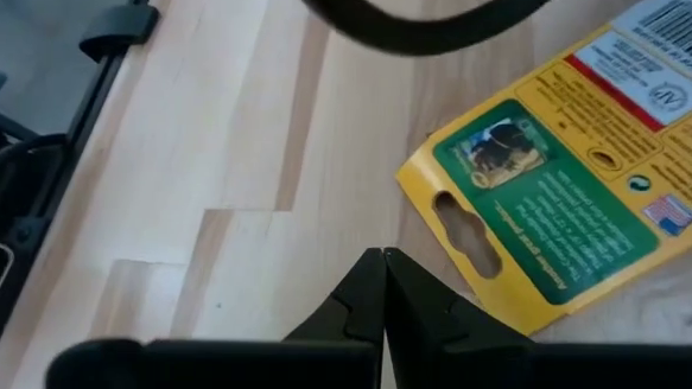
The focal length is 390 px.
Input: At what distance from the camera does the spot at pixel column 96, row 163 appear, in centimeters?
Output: 21.0
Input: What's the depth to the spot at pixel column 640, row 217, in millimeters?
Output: 106
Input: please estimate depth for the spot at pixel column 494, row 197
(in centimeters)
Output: 12.1
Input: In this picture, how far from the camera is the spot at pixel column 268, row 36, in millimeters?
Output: 203
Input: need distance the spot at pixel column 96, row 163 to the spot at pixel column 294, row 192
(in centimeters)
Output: 12.8
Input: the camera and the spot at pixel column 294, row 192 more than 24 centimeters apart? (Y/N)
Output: N
